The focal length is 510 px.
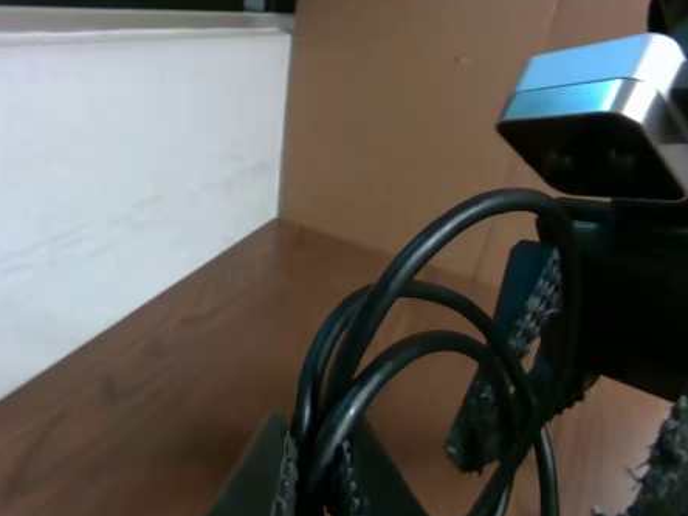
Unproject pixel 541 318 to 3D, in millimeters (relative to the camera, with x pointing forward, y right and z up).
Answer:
(176, 68, -21)

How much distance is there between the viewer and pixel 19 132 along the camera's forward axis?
457 millimetres

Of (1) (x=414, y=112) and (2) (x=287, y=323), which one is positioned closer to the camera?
(2) (x=287, y=323)

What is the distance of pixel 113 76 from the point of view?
1.789 ft

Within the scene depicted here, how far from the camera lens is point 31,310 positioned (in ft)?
1.727

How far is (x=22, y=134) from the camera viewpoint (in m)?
0.461

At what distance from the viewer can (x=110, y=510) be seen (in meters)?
0.435

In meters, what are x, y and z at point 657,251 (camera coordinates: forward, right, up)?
(0.167, 0.102, 0.002)

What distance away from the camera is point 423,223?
0.934m

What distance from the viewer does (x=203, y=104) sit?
710mm

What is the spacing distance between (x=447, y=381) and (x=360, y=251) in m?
0.363

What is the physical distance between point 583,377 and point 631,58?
0.120m

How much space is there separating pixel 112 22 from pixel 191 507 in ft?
1.672

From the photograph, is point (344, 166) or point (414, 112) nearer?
point (414, 112)

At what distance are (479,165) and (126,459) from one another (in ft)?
2.236

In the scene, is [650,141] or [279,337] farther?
[279,337]

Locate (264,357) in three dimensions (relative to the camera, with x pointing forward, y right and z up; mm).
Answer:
(656, -105, -130)

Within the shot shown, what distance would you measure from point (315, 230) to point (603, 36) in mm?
580

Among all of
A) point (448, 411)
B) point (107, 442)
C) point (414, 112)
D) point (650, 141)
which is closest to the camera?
point (650, 141)

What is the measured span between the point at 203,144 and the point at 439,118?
15.38 inches

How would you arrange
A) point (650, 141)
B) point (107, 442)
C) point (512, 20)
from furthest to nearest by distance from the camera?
1. point (512, 20)
2. point (107, 442)
3. point (650, 141)

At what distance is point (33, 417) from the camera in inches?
19.96

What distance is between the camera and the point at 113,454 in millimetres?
485
